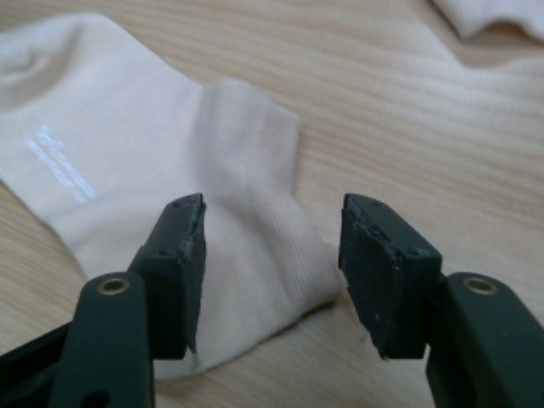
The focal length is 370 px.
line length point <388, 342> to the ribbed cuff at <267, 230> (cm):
5.3
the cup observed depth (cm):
not found
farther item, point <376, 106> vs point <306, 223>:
point <376, 106>
